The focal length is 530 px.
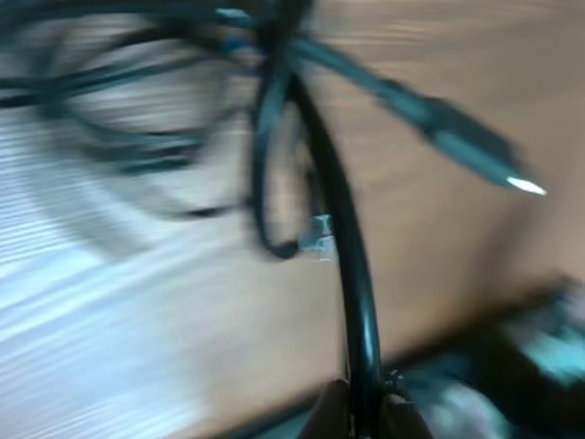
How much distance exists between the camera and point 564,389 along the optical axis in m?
0.395

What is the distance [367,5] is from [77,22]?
15.3 centimetres

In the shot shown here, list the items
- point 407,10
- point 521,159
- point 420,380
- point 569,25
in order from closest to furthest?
point 407,10
point 569,25
point 521,159
point 420,380

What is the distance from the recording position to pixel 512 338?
21.36 inches

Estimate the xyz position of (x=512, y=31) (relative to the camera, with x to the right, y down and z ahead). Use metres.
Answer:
(0.159, -0.136, 0.367)

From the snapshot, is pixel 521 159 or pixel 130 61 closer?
pixel 130 61

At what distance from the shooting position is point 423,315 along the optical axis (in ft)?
1.614

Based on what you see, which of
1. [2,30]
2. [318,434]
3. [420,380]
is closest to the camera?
[318,434]

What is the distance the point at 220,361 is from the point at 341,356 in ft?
0.374

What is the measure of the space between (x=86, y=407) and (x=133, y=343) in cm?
5.3

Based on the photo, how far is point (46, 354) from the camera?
1.078ft

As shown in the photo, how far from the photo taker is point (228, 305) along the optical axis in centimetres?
37.3

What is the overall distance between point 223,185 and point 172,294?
7.8 cm

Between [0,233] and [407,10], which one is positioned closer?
[0,233]

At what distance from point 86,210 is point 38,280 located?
4.7cm

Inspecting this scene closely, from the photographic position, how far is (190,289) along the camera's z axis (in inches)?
13.86

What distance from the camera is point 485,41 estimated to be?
0.360m

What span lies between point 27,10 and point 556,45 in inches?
14.02

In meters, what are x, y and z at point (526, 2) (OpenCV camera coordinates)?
(0.166, -0.155, 0.358)

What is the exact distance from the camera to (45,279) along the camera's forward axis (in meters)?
0.305

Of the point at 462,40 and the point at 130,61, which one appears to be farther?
the point at 462,40

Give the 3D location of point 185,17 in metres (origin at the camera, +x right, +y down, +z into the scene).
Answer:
(-0.050, -0.098, 0.267)

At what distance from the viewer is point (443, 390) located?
49.1 cm
